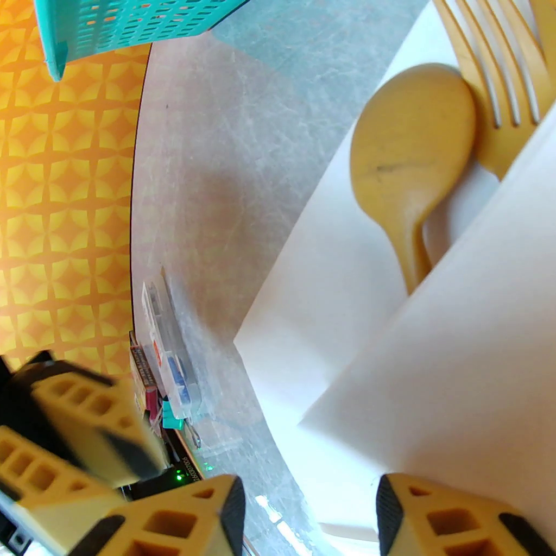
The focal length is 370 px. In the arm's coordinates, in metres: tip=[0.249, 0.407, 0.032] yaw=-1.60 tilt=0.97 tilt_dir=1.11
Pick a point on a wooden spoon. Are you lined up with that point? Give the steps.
Wooden spoon: pixel (413, 139)
Spot straight below the gripper: (366, 453)
Offset right in the image ≈ 0.023 m
Offset up in the image ≈ 0.084 m
Image right, in the arm's axes = (cos(yaw), sin(yaw)) = (cos(-1.60), sin(-1.60)) = (-0.029, -1.000)
Image up, in the arm's axes = (-sin(yaw), cos(yaw)) = (1.000, -0.029)
Move = offset right × image right + offset up × image up = 0.023 × (-0.029, -1.000) + 0.084 × (1.000, -0.029) = (0.083, -0.025) m
Target = tip + move = (0.249, 0.407) + (0.083, -0.025) = (0.332, 0.382) m
Length of the move = √(0.083² + (-0.025)²) = 0.087 m
Lined up (within 0.02 m)? 0.087 ≥ 0.02, so no
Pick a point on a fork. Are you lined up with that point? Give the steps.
Fork: pixel (500, 141)
Spot straight below the gripper: (366, 453)
Offset right in the image ≈ 0.039 m
Offset up in the image ≈ 0.083 m
Image right, in the arm's axes = (cos(yaw), sin(yaw)) = (cos(-1.60), sin(-1.60)) = (-0.029, -1.000)
Image up, in the arm's axes = (-sin(yaw), cos(yaw)) = (1.000, -0.029)
Move = offset right × image right + offset up × image up = 0.039 × (-0.029, -1.000) + 0.083 × (1.000, -0.029) = (0.082, -0.041) m
Target = tip + move = (0.249, 0.407) + (0.082, -0.041) = (0.331, 0.366) m
Length of the move = √(0.082² + (-0.041)²) = 0.092 m
Lined up (within 0.02 m)? 0.092 ≥ 0.02, so no
